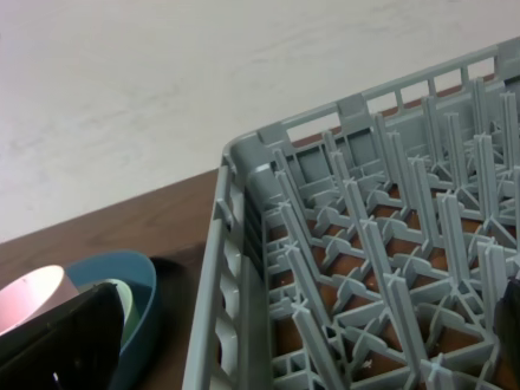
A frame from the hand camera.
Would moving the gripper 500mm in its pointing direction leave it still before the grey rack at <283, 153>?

no

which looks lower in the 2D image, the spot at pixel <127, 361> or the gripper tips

the spot at pixel <127, 361>

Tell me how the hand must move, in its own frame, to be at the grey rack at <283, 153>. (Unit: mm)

left by 26, down by 87, forward by 337

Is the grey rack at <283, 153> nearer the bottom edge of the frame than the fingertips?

no

